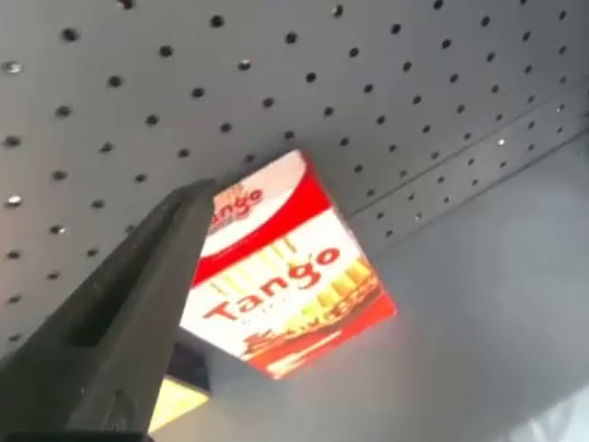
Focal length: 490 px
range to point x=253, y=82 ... 25 centimetres
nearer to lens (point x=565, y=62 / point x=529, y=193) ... point x=565, y=62
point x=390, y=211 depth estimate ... 35 centimetres
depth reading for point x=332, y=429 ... 32 centimetres
